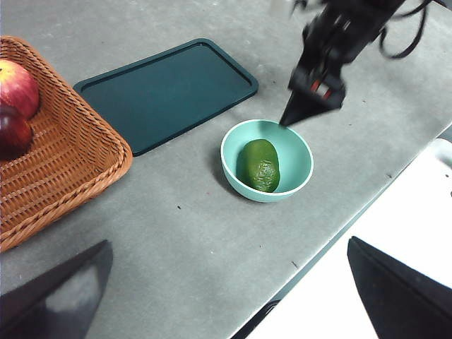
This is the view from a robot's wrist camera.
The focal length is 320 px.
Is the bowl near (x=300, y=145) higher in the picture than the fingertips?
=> yes
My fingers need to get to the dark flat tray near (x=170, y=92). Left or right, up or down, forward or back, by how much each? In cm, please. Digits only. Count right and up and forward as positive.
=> (-10.0, +0.6, +42.6)
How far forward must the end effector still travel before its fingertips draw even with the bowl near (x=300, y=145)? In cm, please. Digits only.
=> 31.8
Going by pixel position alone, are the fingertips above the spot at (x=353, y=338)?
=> yes
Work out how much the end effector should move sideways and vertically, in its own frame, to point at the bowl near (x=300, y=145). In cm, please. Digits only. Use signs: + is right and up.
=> (+9.4, -5.1)
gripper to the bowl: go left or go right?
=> right
